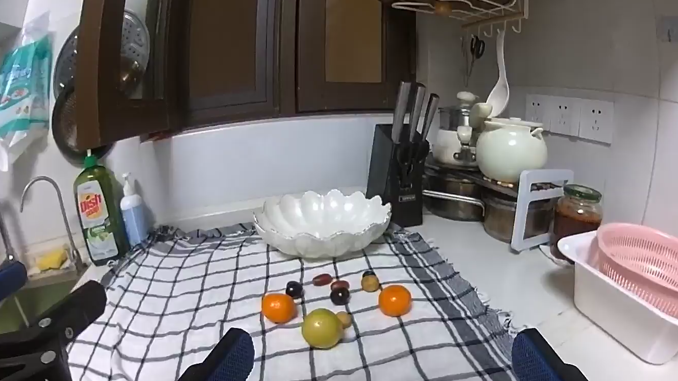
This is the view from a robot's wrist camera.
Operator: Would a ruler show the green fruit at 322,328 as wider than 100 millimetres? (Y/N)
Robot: N
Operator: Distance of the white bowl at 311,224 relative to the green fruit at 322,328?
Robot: Just about 40.6 centimetres.
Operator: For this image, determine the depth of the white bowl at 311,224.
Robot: Somewhere near 71.8 centimetres.
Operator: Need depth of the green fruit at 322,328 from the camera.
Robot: It's about 34.6 centimetres away.
